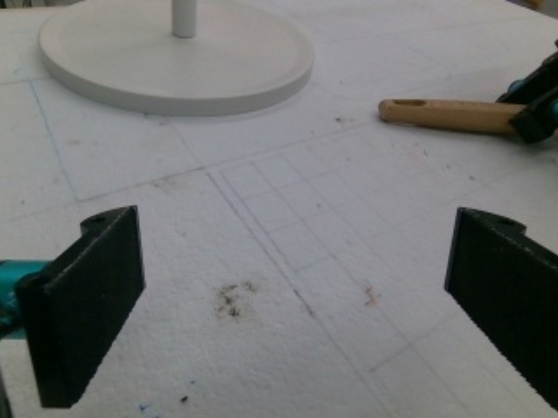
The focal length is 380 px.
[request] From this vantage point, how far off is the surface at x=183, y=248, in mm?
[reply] 162
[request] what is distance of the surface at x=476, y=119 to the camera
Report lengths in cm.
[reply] 26.6
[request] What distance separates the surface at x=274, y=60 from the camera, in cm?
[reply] 28.8
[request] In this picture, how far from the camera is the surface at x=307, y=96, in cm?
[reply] 27.7
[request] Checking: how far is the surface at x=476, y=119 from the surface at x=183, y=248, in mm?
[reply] 219
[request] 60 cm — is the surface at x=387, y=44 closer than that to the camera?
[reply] yes
